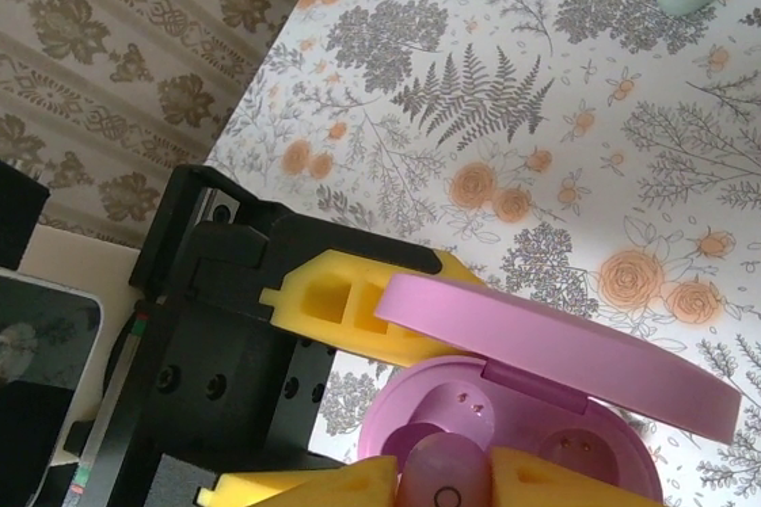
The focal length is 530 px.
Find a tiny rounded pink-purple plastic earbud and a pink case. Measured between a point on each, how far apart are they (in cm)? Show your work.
Tiny rounded pink-purple plastic earbud: pixel (444, 494), depth ≈ 8.1 cm
Pink case: pixel (545, 361), depth ≈ 7.0 cm
Gap in the image plane ≈ 2.6 cm
Depth gap = 8.1 - 7.0 = 1.1 cm
Straight-line distance = √(gap in the image plane² + depth gap²) = √(2.6² + 1.1²) = 2.8 cm
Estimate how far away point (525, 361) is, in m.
0.07
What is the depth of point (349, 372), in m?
0.44
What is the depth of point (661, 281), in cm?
33.9
